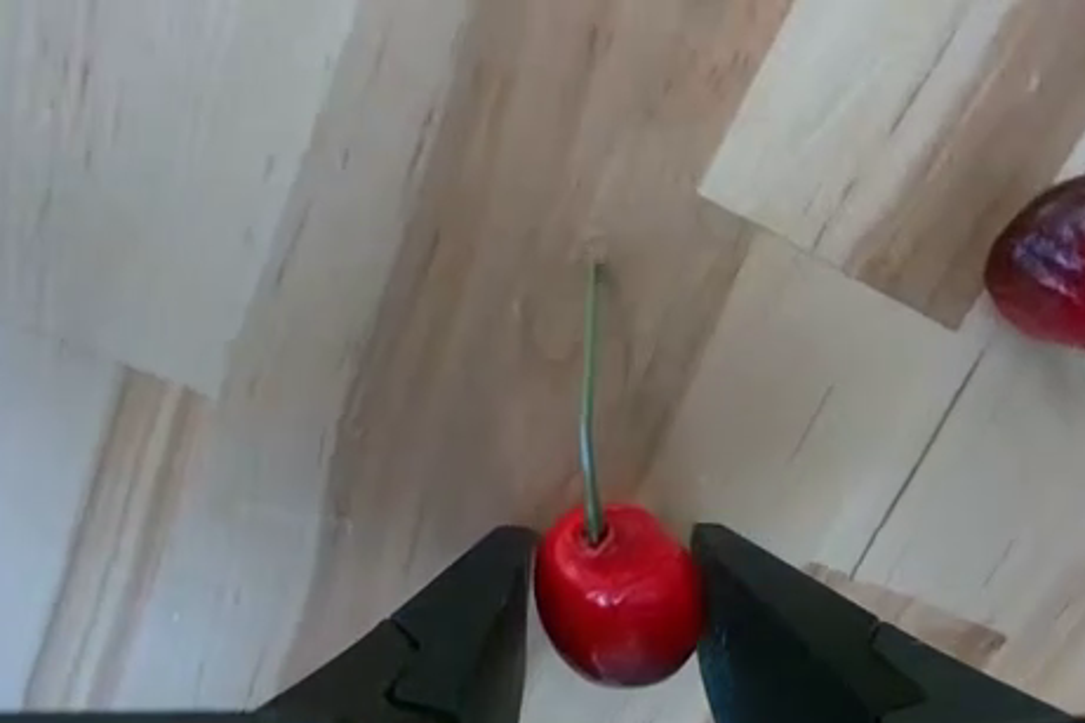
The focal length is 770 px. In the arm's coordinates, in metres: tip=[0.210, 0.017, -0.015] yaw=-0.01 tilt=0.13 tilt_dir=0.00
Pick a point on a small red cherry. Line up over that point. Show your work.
Small red cherry: pixel (615, 597)
Where the gripper would land: (622, 563)
Gap right in the picture ≈ -0.004 m
Gap up in the picture ≈ 0.005 m (as if seen from straight overhead; perspective puts the point's pixel below the landing spot)
Picture right, in the arm's axes = (cos(yaw), sin(yaw)) = (cos(-0.01), sin(-0.01)) = (1.000, -0.010)
Picture up, in the arm's axes = (-sin(yaw), cos(yaw)) = (0.010, 1.000)
Move = gap right * picture right + gap up * picture up = -0.004 * (1.000, -0.010) + 0.005 * (0.010, 1.000) = (-0.004, 0.005) m
Target = tip + move = (0.210, 0.017) + (-0.004, 0.005) = (0.206, 0.022) m
Length of the move = sqrt((-0.004)^2 + 0.005^2) = 0.006 m
Lined up to begin with (within 0.02 m)? 0.006 < 0.02, so yes
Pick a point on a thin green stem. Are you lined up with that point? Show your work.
Thin green stem: pixel (589, 403)
Where the gripper would land: (622, 563)
Gap right in the picture ≈ -0.005 m
Gap up in the picture ≈ 0.025 m
Picture right, in the arm's axes = (cos(yaw), sin(yaw)) = (cos(-0.01), sin(-0.01)) = (1.000, -0.010)
Picture up, in the arm's axes = (-sin(yaw), cos(yaw)) = (0.010, 1.000)
Move = gap right * picture right + gap up * picture up = -0.005 * (1.000, -0.010) + 0.025 * (0.010, 1.000) = (-0.005, 0.025) m
Target = tip + move = (0.210, 0.017) + (-0.005, 0.025) = (0.205, 0.042) m
Length of the move = sqrt((-0.005)^2 + 0.025^2) = 0.025 m
Lined up (within 0.02 m)? 0.025 >= 0.02, so no
